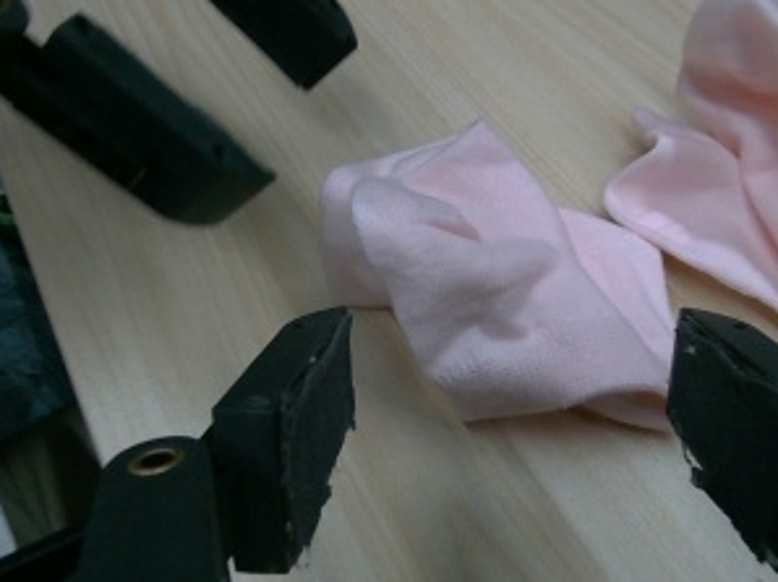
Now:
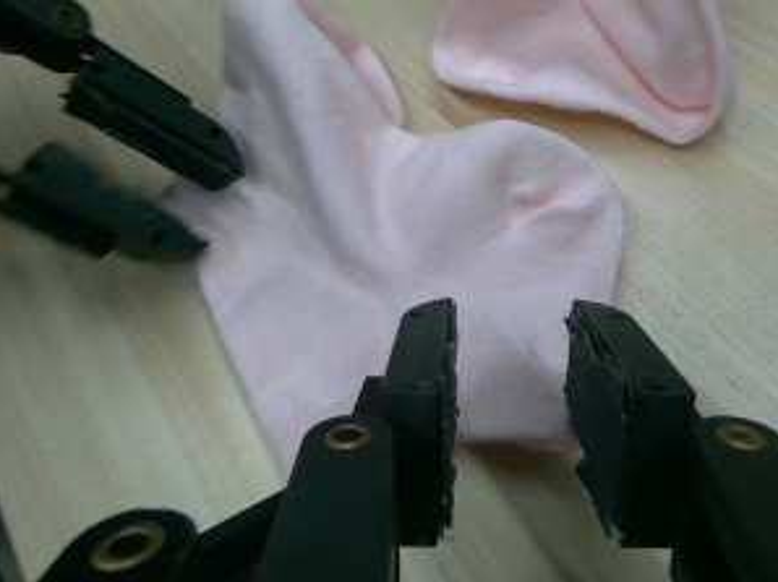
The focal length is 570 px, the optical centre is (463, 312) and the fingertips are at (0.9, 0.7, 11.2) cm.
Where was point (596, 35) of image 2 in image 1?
[753, 225]
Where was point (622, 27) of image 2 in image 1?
out of view
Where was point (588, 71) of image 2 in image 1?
[750, 260]
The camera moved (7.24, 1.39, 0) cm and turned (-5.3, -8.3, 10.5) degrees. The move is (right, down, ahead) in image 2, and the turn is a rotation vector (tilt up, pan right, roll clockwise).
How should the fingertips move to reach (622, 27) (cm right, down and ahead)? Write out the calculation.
In image 1: out of view, so can't triangulate
Estimated depth ≈ 15.2 cm
Right of the camera = (x - centre x) × depth / focal length = (622 - 463) × 15.2 / 570 = 4.2 cm
Down from the camera = (y - centre y) × depth / focal length = (27 - 312) × 15.2 / 570 = -7.6 cm
From the fingertips = (right, down, depth) - fingertips = (4.2, -7.6, 15.2) - (0.9, 0.7, 11.2) = (3.3, -8.3, 4.0) cm
Between the fingers? no
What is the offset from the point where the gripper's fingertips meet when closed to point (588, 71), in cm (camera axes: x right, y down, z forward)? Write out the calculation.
In image 1: (750, 260)
Lens distortion: small
Corrected for the turn = (750, 260) rotated by (5.3, 8.3, -10.5) degrees = (847, 134)
Disparity in x = 847 - 588 = 259 px
Pixels from centre = 847 - 463 = 384 px
Depth = (focal length × move right - pixels from centre × move ahead) / disparity = (570 × 7.24 - 384 × 0) / 259 = (4126.8 - 0) / 259 = 4126.8 / 259 = 15.9 cm
Right of the camera = (x - centre x) × depth / focal length = (588 - 463) × 15.9 / 570 = 3.5 cm
Down from the camera = (y - centre y) × depth / focal length = (71 - 312) × 15.9 / 570 = -6.7 cm
From the fingertips = (right, down, depth) - fingertips = (3.5, -6.7, 15.9) - (0.9, 0.7, 11.2) = (2.6, -7.4, 4.7) cm
Between the fingers? no
